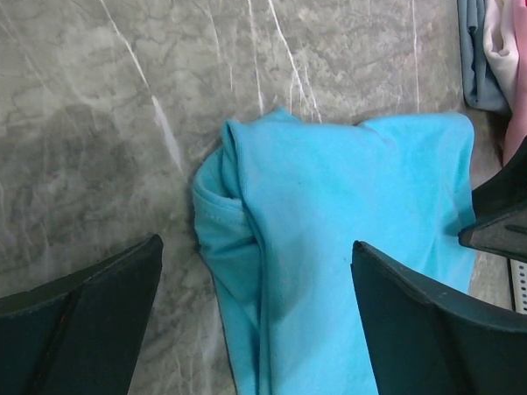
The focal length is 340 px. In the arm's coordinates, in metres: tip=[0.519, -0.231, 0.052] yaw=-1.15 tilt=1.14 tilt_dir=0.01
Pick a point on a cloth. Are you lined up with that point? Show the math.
Cloth: at (291, 190)
Spot straight below the gripper: (229, 246)
Offset right in the picture: about 0.032 m
Offset up in the picture: about 0.030 m
Picture right, in the arm's axes = (cos(yaw), sin(yaw)) = (cos(-1.15), sin(-1.15)) = (0.408, -0.913)
Picture up, in the arm's axes = (-sin(yaw), cos(yaw)) = (0.913, 0.408)
Move = offset right * picture right + offset up * picture up = 0.032 * (0.408, -0.913) + 0.030 * (0.913, 0.408) = (0.040, -0.017) m
Goal = tip + move = (0.519, -0.231) + (0.040, -0.017) = (0.559, -0.248) m
Length of the move = sqrt(0.040^2 + (-0.017)^2) = 0.043 m
Lined up (within 0.02 m)? 0.043 >= 0.02, so no
